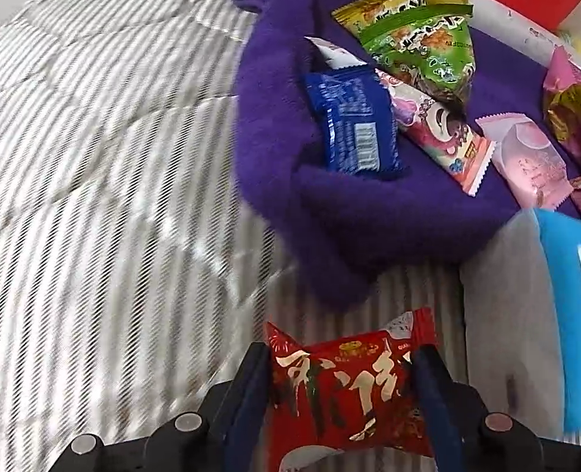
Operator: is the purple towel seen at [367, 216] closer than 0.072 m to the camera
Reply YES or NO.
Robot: NO
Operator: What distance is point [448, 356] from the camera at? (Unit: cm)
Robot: 14.3 cm
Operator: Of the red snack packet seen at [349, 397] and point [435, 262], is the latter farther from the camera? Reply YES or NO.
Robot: YES
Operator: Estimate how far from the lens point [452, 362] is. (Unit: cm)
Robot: 14.2 cm
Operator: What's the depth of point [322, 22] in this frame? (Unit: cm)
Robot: 22.3 cm
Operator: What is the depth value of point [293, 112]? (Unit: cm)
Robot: 13.6 cm
